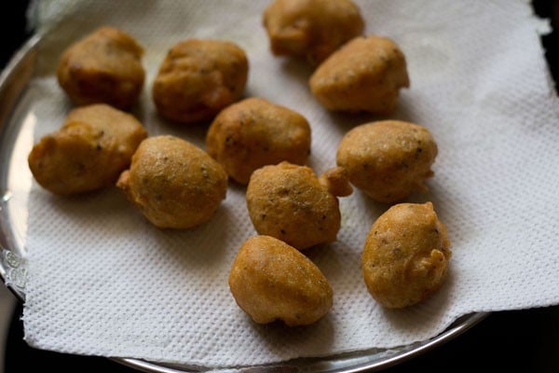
1. Determine the length of the round fritter at <86, 150>. (in centimeters) Answer in a sentence.
The overall length of the round fritter at <86, 150> works out to 4.6 centimeters.
2. Looking at the picture, what's the actual width of the round fritter at <86, 150>, in centimeters? Answer in a sentence.
The physical width of the round fritter at <86, 150> comes out to 3.2 centimeters.
